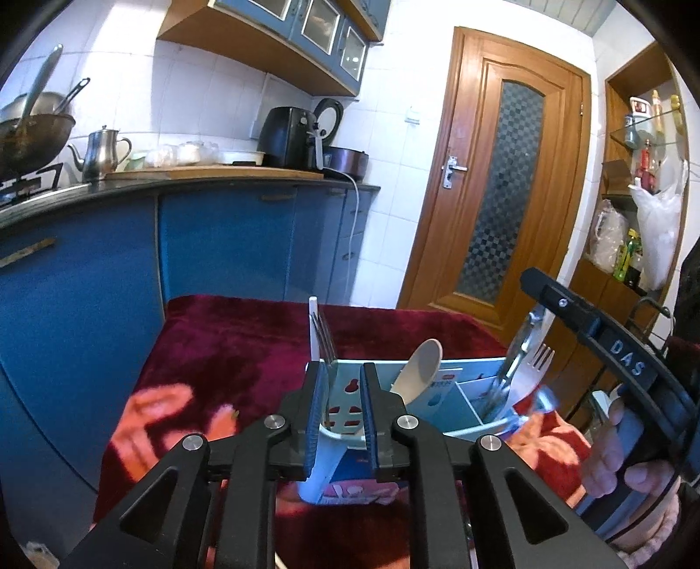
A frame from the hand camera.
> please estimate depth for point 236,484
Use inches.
Close to 2 inches.
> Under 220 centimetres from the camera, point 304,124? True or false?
true
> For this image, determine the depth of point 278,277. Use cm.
About 85 centimetres from the camera.
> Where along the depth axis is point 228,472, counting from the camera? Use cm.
6 centimetres or so.
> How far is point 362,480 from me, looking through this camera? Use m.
0.14 metres from the camera.
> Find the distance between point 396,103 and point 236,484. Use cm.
Approximately 163 centimetres.
